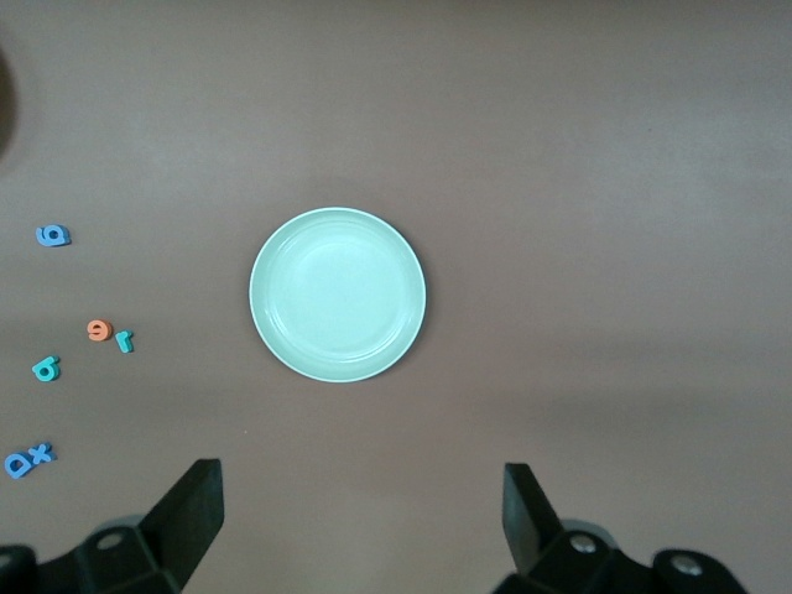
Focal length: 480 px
In the wrist view, the vertical jog that puts the tool tip in line with the green plate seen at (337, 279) is 37 mm up.
In the pointing direction, the distance still to close between the jaws and the green plate is 398 mm.
Measured sideways from the fingers, the position of the green plate is 57 mm left.
